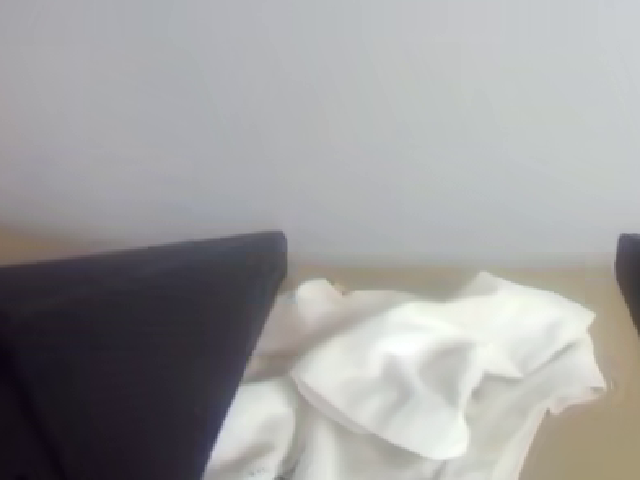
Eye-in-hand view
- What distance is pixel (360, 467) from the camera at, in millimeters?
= 321
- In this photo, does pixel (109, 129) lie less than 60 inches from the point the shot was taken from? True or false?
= true
